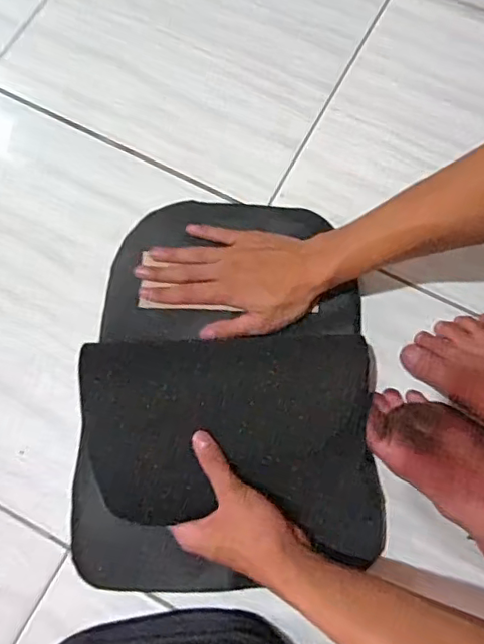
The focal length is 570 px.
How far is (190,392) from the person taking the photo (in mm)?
561

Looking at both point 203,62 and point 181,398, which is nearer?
point 181,398

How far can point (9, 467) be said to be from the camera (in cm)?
58.5

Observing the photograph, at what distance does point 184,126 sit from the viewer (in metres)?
0.68

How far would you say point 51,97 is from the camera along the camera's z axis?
2.299 ft

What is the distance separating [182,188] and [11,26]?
322 millimetres

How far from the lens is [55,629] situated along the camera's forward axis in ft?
1.76

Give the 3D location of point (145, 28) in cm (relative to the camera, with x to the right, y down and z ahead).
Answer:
(-12.1, -37.7, 72.7)

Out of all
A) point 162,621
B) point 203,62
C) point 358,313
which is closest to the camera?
point 162,621

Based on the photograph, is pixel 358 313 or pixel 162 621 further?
pixel 358 313

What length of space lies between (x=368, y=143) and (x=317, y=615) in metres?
0.50

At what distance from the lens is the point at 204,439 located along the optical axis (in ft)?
1.65

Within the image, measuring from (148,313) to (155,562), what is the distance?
237 millimetres

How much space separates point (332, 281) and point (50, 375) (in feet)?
1.00

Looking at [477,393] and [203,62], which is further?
[203,62]

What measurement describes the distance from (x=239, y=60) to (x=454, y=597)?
64.5cm

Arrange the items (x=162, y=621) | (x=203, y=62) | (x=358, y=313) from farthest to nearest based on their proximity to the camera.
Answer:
(x=203, y=62) → (x=358, y=313) → (x=162, y=621)

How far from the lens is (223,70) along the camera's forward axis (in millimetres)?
703

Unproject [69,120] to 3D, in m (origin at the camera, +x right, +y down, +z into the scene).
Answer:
(-0.202, -0.241, 0.689)

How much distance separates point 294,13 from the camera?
0.72 meters

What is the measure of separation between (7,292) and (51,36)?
0.34m

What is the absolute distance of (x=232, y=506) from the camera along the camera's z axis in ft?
1.53

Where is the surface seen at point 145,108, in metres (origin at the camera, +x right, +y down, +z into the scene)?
(-0.113, -0.258, 0.687)
